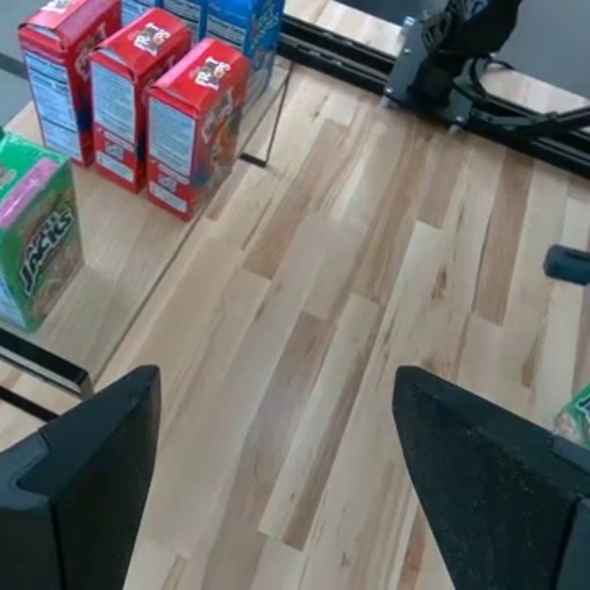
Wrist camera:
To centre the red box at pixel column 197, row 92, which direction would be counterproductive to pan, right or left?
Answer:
Right
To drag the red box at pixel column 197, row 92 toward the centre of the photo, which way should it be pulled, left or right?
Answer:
Right
